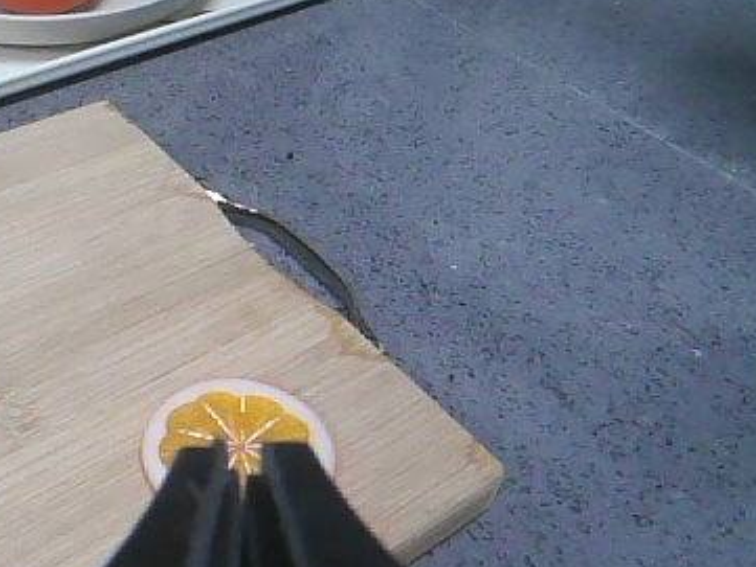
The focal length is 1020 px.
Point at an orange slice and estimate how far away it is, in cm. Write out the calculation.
Pixel: (243, 413)
Edges: (146, 434), (323, 426)
Size in pixels = sqrt((323 - 146)^2 + (434 - 426)^2) = 177 px
Actual size ≈ 5.5 cm
Distance from the camera = focal length * actual size / size in pixels = 1020 * 5.5 / 177 = 31.7 cm
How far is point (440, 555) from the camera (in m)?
0.31
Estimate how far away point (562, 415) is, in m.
0.35
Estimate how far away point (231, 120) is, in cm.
46.8
